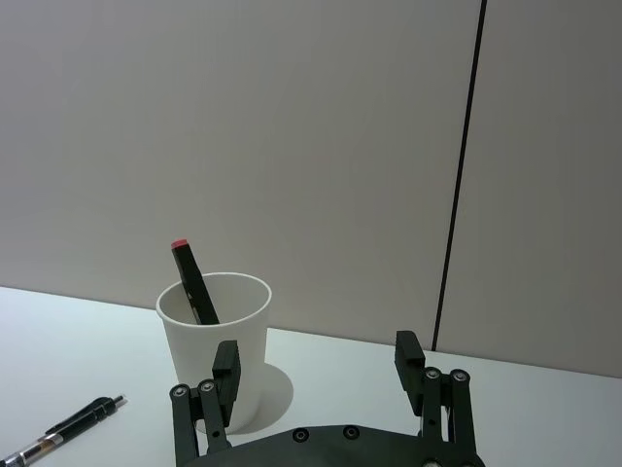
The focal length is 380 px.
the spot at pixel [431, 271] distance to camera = 39.7 cm
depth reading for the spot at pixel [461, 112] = 34.1 cm
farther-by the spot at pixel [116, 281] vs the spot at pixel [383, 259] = 9.9 cm
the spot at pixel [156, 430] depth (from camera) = 33.1 cm
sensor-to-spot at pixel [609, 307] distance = 36.5 cm
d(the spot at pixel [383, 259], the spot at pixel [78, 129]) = 37.8 cm
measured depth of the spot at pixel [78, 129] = 44.1 cm
